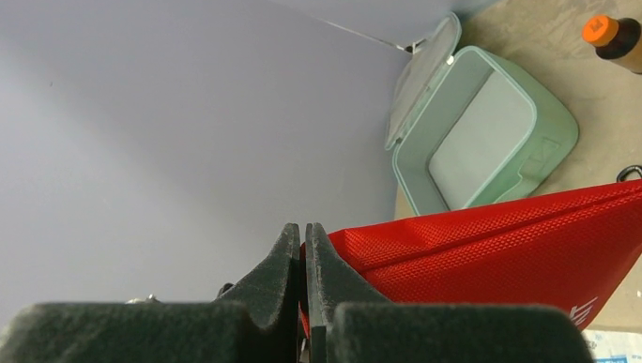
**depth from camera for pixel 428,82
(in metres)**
roughly 0.711 metres

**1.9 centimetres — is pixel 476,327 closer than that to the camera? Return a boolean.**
false

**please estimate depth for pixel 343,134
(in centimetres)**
roughly 90.1 centimetres

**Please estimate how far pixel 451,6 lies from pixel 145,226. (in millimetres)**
roughly 712 millimetres

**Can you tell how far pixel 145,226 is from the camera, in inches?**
roughly 28.3 inches

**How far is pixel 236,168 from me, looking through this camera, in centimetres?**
roughly 79.8 centimetres

